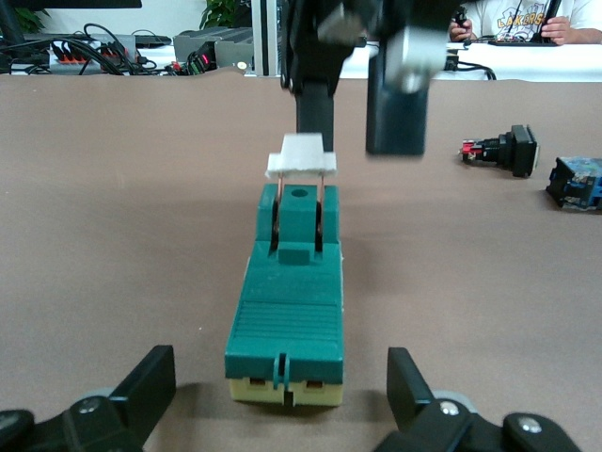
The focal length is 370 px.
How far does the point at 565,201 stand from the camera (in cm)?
27.6

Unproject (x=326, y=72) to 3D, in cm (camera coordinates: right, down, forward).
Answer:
(1.3, -9.1, 20.9)

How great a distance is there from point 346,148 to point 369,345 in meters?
0.248

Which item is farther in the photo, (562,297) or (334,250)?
(562,297)

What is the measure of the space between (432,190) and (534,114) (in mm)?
308

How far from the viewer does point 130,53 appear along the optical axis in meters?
0.802

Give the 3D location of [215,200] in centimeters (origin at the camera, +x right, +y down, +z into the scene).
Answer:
(-6.8, -2.3, 28.0)

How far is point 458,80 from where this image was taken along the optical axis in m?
0.667

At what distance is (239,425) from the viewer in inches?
5.34

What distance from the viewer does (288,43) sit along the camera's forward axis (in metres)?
0.210

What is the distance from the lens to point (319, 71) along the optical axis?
0.208 m

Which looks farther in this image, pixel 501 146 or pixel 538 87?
pixel 538 87

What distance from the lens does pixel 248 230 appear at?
245mm

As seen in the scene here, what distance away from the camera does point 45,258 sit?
21.7cm

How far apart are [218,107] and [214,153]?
169mm

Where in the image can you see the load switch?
[287, 301]

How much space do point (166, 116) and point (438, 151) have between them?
33.0 centimetres

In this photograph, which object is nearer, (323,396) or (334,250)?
(323,396)
